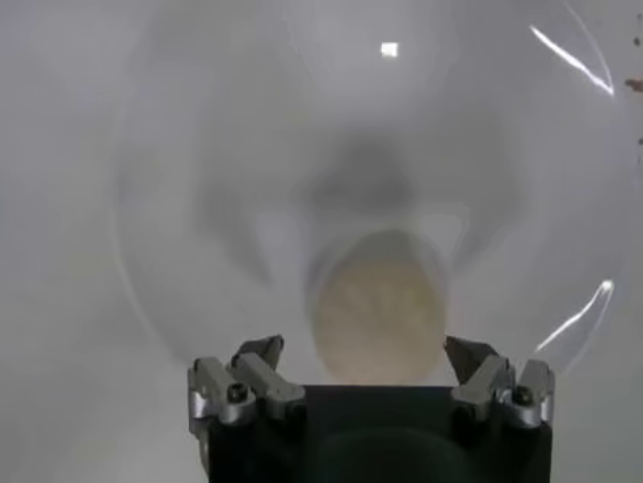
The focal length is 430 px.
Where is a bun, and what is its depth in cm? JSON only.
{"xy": [377, 309], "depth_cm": 27.3}
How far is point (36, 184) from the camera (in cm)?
25.9
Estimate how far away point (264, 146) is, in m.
0.27
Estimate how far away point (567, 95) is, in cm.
26.9
